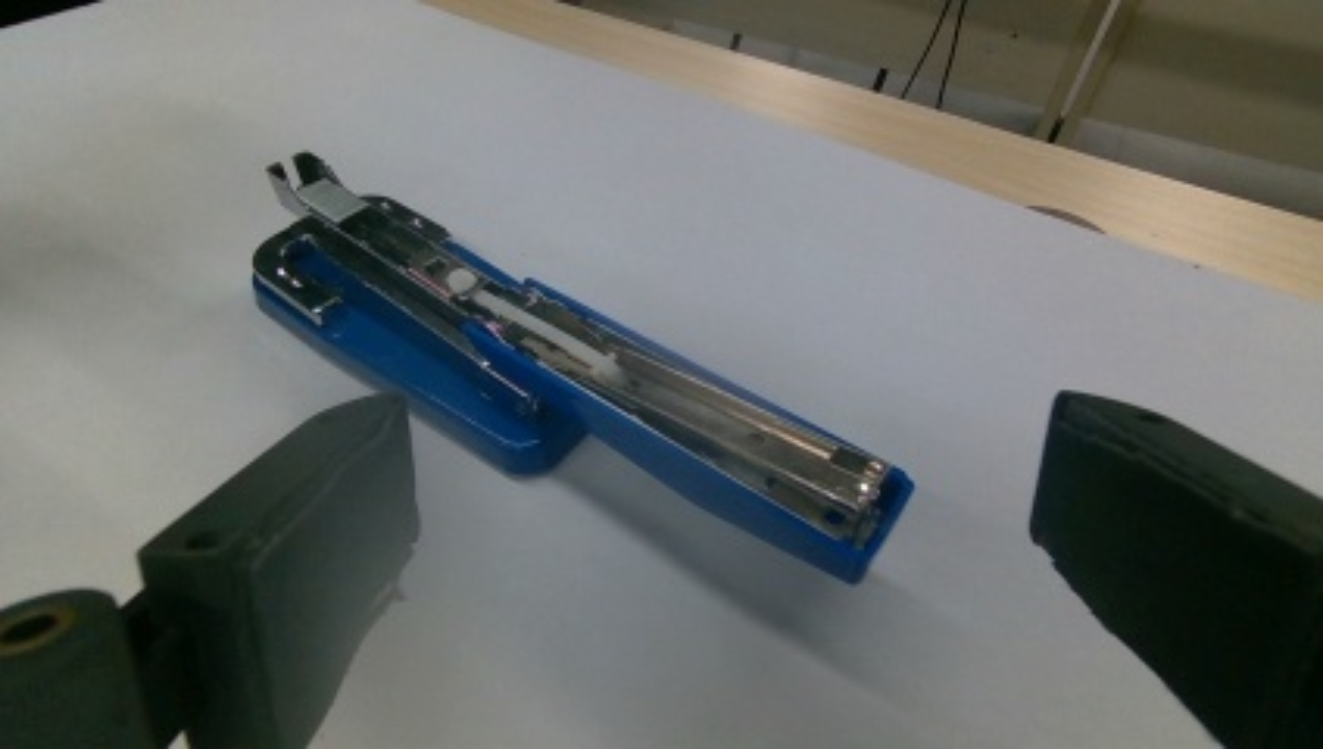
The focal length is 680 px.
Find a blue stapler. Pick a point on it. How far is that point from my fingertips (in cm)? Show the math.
Where the fingertips would meet: pixel (714, 413), depth: about 11.2 cm
Blue stapler: pixel (516, 366), depth: about 17.1 cm
Ahead = object depth - fingertip depth = 17.1 - 11.2 = 5.9 cm
Right of the fingertips: about -4.5 cm
Down from the fingertips: about -0.8 cm
Distance = sqrt(ahead^2 + right^2 + down^2) = sqrt(5.9^2 + (-4.5)^2 + (-0.8)^2) = 7.5 cm
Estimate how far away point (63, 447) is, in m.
0.188
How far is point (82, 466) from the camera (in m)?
0.184
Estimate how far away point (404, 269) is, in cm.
19.3
